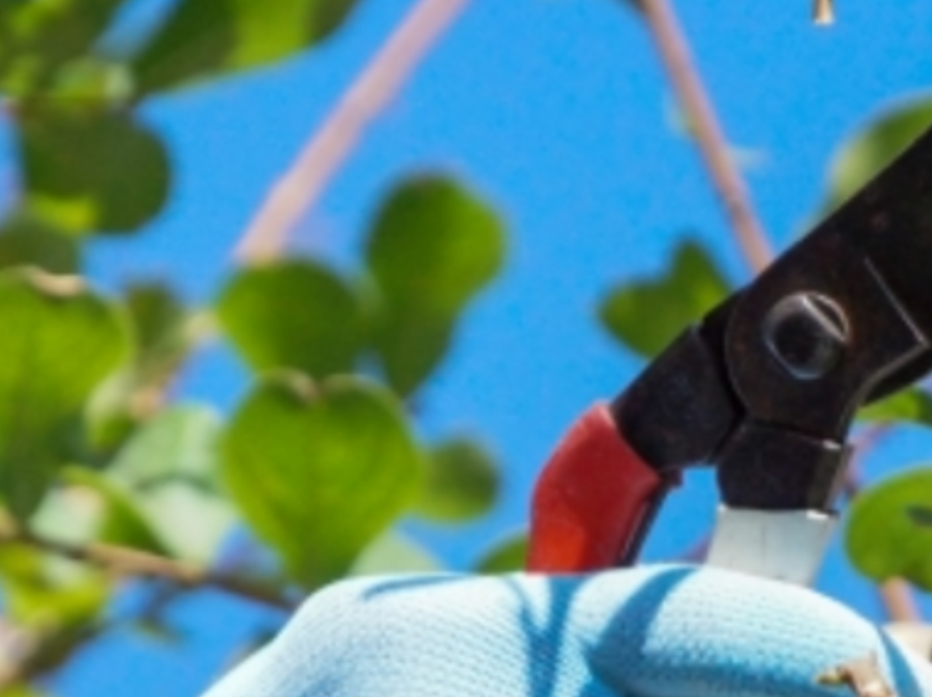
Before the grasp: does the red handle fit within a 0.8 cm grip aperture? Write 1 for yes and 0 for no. 0
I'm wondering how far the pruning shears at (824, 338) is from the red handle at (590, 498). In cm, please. The segment joining the red handle at (590, 498) and the pruning shears at (824, 338) has a length of 5.6 cm.
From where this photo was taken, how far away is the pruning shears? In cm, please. The scene depth at the pruning shears is 63.5 cm.
